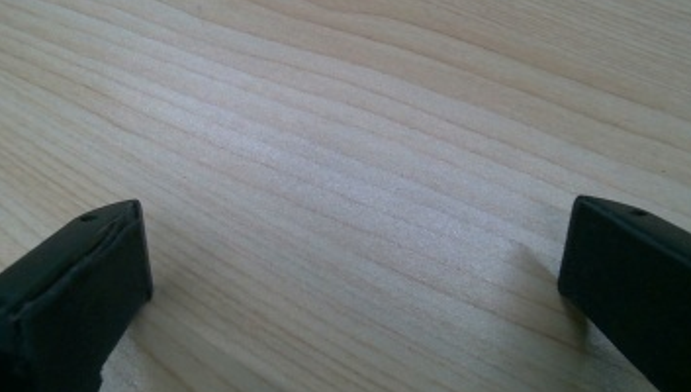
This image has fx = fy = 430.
From the lens, the spot at pixel (x=251, y=83) is about 12 centimeters away.
The spot at pixel (x=635, y=136) is at a depth of 12 centimeters.
Relative to the camera, the spot at pixel (x=231, y=193) sits at a depth of 11 centimeters.
As the crow flies, the spot at pixel (x=310, y=244) to the spot at pixel (x=134, y=334) is 4 centimeters.
The distance between the lens and the spot at pixel (x=94, y=224) is 7 centimeters.
